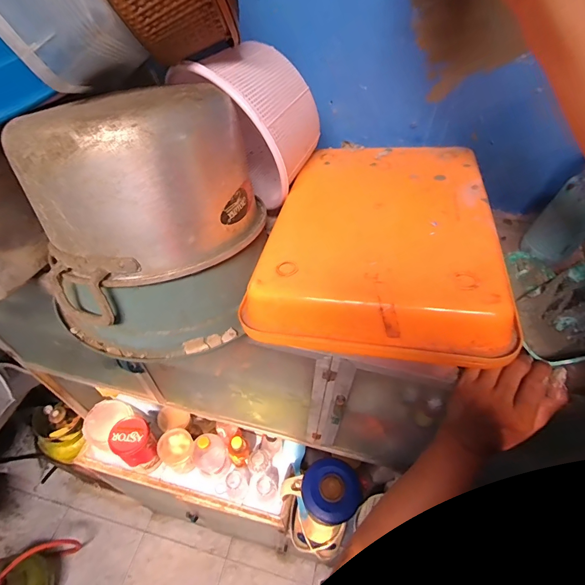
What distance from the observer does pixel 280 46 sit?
0.478 m

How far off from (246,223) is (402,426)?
387mm

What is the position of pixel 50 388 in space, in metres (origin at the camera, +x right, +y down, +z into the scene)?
(-0.615, 0.245, 0.898)

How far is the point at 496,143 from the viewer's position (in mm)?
509

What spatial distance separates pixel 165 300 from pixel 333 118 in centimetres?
37.2

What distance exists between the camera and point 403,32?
0.437 m

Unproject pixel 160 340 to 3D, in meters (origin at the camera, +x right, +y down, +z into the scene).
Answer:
(-0.147, 0.054, 0.392)

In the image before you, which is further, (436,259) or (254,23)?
(254,23)

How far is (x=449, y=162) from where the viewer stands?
46.8 centimetres

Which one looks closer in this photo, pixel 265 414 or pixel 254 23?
pixel 254 23

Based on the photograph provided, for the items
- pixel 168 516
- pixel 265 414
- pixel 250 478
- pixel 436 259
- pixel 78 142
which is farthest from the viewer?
pixel 168 516

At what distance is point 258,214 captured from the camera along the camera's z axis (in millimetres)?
440

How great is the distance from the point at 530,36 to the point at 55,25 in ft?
1.269

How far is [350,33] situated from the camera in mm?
454

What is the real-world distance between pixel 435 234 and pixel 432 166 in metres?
0.154

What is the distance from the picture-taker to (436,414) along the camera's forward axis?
1.584ft

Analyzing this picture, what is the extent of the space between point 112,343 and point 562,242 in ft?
1.959

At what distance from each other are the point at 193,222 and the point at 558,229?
1.595ft

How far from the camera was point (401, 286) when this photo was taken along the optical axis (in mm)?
320

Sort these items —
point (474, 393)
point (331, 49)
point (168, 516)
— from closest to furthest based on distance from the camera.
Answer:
point (474, 393)
point (331, 49)
point (168, 516)

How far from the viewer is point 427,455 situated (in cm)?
42.6

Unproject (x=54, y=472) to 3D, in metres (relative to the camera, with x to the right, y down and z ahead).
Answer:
(-1.218, 0.922, 1.810)

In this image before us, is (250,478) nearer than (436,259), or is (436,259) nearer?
(436,259)
